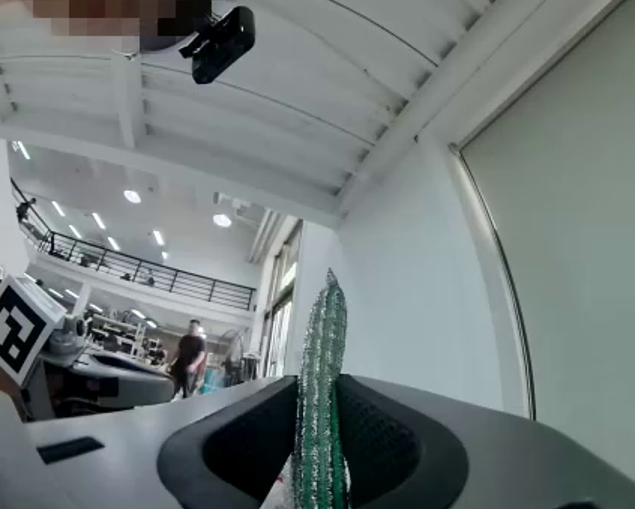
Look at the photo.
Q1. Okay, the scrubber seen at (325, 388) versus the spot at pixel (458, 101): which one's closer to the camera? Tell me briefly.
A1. The scrubber seen at (325, 388).

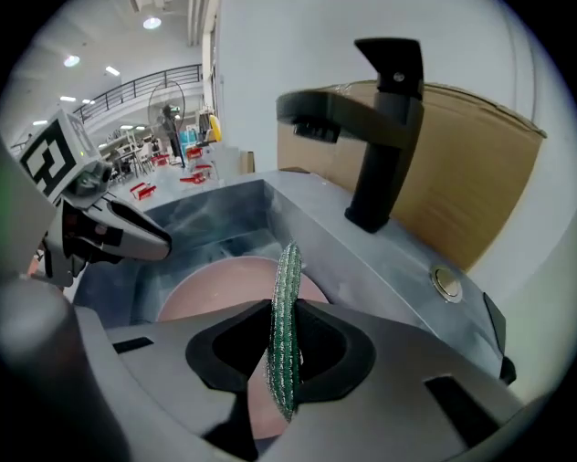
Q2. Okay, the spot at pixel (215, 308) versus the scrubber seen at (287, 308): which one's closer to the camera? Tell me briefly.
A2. The scrubber seen at (287, 308).

